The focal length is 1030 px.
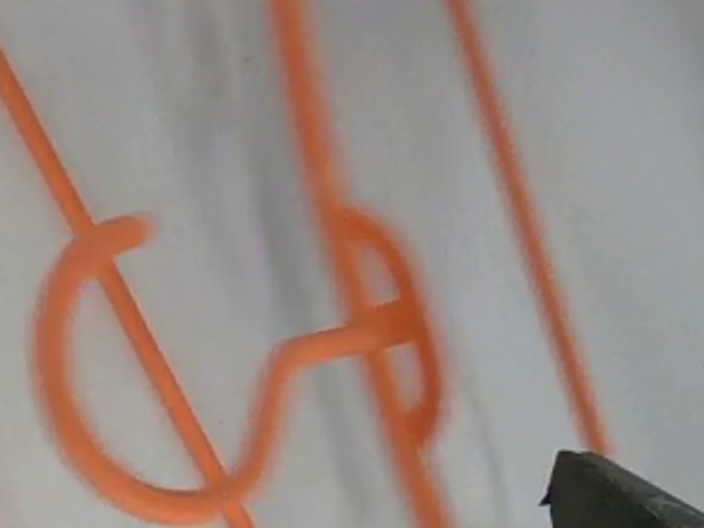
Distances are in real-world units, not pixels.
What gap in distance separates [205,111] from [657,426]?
9.11 inches

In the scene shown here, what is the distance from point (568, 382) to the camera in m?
0.415

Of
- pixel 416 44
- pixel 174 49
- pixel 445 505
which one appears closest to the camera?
pixel 174 49

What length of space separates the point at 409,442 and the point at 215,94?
13.9cm

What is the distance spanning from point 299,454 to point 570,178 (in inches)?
6.88

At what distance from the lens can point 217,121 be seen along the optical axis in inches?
13.75

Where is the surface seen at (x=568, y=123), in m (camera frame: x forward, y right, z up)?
(0.444, 0.088, 0.057)

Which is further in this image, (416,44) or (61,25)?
(416,44)

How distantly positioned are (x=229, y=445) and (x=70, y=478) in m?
0.054

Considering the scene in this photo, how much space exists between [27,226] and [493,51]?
210 millimetres

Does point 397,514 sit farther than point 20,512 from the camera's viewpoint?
Yes

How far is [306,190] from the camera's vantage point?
0.364 m

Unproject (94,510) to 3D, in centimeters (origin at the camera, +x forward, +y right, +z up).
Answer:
(29.8, -7.7, -7.3)

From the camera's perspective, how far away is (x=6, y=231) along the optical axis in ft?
0.985

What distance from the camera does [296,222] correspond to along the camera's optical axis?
0.359m

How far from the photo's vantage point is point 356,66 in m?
0.388

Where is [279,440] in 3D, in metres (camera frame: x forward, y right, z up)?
(0.338, -0.024, -0.059)

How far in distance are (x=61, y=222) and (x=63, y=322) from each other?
31 millimetres

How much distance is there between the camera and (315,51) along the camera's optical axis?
1.242ft

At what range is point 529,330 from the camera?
1.343ft

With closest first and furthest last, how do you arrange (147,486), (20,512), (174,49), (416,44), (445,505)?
(20,512), (147,486), (174,49), (445,505), (416,44)

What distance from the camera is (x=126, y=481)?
305mm

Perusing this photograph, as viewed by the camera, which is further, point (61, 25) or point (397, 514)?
point (397, 514)
